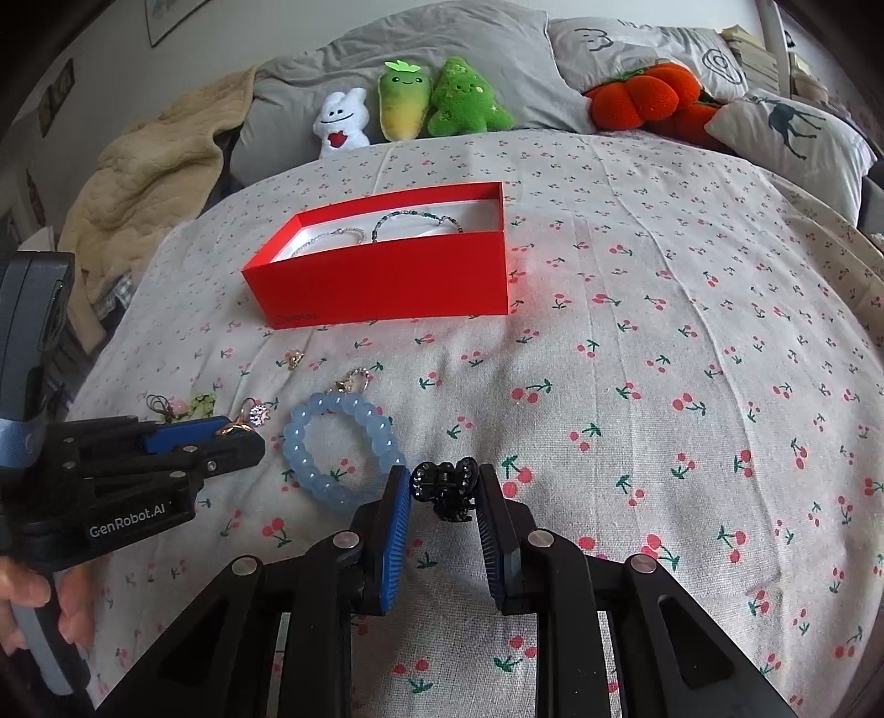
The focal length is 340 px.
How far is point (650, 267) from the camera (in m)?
0.210
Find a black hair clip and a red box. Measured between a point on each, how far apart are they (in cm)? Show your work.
Black hair clip: at (446, 484), depth ≈ 11.7 cm
Red box: at (437, 275), depth ≈ 18.7 cm
Gap across the image ≈ 9.9 cm
Depth gap = 18.7 − 11.7 = 7.0 cm
Distance = √(gap across the image² + depth gap²) = √(9.9² + 7.0²) = 12.1 cm
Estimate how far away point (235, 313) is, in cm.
25.3
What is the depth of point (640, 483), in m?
0.117
